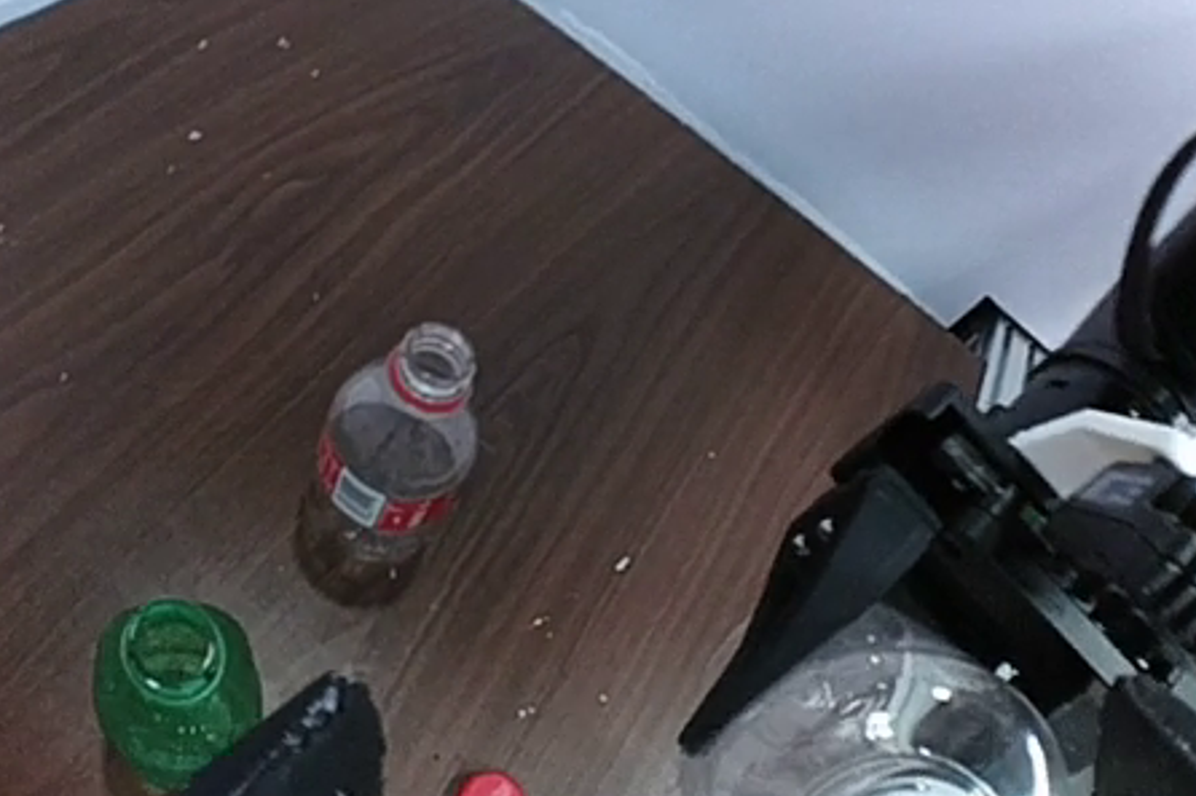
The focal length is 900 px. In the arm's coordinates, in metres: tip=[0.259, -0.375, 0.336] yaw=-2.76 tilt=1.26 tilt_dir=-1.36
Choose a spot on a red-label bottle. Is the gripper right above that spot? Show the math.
Red-label bottle: at (398, 456)
Going straight down, the gripper lands: below the picture
Offset right in the picture ≈ -0.033 m
Offset up in the picture ≈ 0.146 m
Picture right, in the arm's axes = (cos(yaw), sin(yaw)) = (cos(-2.76), sin(-2.76)) = (-0.928, -0.372)
Picture up, in the arm's axes = (-sin(yaw), cos(yaw)) = (0.372, -0.928)
Move = offset right * picture right + offset up * picture up = -0.033 * (-0.928, -0.372) + 0.146 * (0.372, -0.928) = (0.085, -0.123) m
Target = tip + move = (0.259, -0.375) + (0.085, -0.123) = (0.344, -0.498) m
Length of the move = sqrt(0.085^2 + (-0.123)^2) = 0.150 m
Lined up (within 0.02 m)? 0.150 >= 0.02, so no
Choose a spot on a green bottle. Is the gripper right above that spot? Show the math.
Green bottle: at (175, 684)
Going straight down, the gripper lands: below the picture
Offset right in the picture ≈ -0.081 m
Offset up in the picture ≈ 0.030 m
Picture right, in the arm's axes = (cos(yaw), sin(yaw)) = (cos(-2.76), sin(-2.76)) = (-0.928, -0.372)
Picture up, in the arm's axes = (-sin(yaw), cos(yaw)) = (0.372, -0.928)
Move = offset right * picture right + offset up * picture up = -0.081 * (-0.928, -0.372) + 0.030 * (0.372, -0.928) = (0.086, 0.002) m
Target = tip + move = (0.259, -0.375) + (0.086, 0.002) = (0.345, -0.373) m
Length of the move = sqrt(0.086^2 + 0.002^2) = 0.086 m
Lined up (within 0.02 m)? 0.086 >= 0.02, so no
